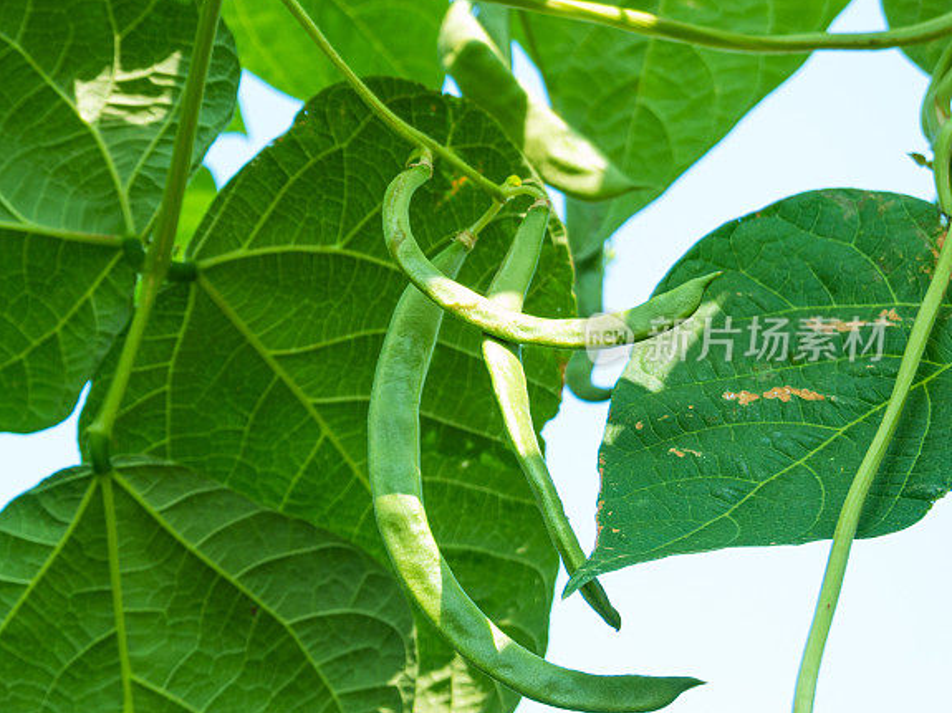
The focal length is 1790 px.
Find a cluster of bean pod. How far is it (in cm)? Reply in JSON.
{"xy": [522, 437], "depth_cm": 34.3}
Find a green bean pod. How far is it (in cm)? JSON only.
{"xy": [427, 555], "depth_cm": 33.8}
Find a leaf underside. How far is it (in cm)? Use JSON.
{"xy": [141, 642], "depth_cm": 43.8}
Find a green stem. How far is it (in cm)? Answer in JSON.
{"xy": [358, 81], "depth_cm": 40.4}
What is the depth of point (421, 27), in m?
0.57
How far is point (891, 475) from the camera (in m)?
0.36
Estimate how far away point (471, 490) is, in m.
0.46
